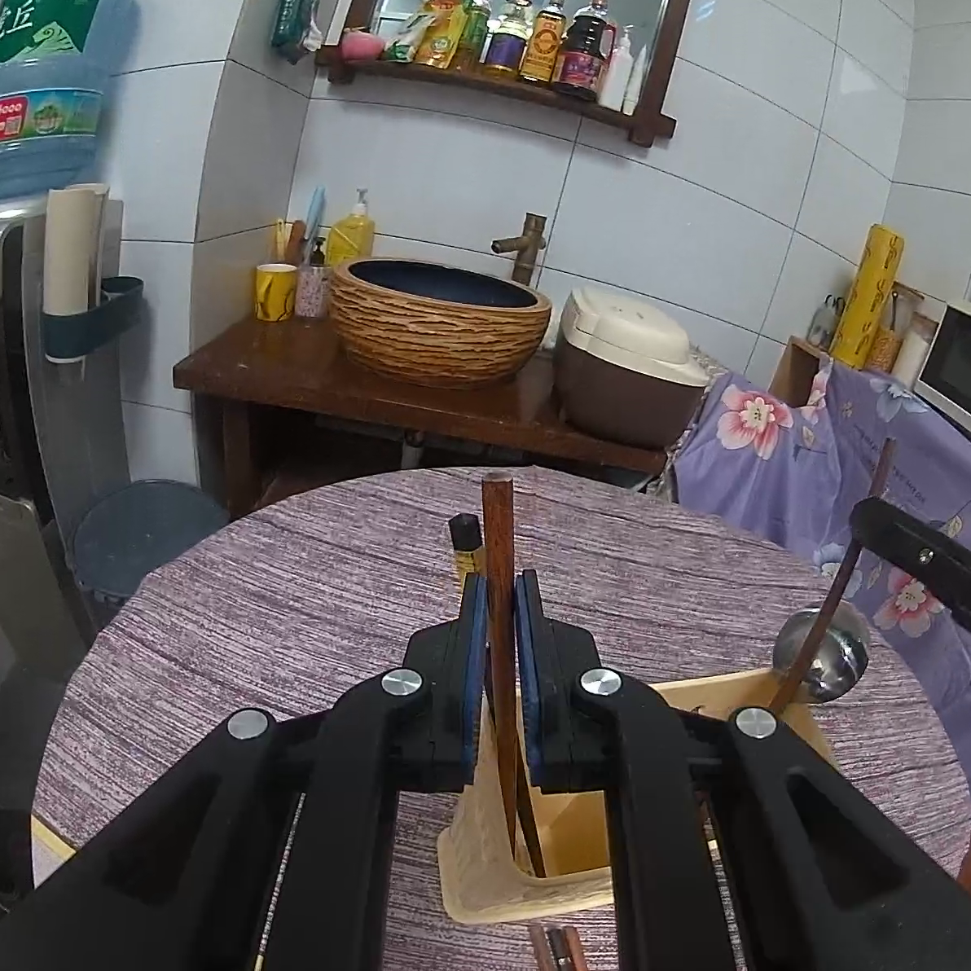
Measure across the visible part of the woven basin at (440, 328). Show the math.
Real span ≈ 35.2 cm
Opposite edges: (326, 308), (541, 344)
Span in the image = √((541 - 326)² + (344 - 308)²) = 218 px
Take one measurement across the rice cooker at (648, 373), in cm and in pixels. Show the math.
Real span ≈ 23.0 cm
Opposite edges: (555, 354), (705, 386)
Span in the image = √((705 - 555)² + (386 - 354)²) = 153 px
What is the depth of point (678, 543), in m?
0.531
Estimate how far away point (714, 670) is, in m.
0.376
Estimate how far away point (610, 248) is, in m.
1.037
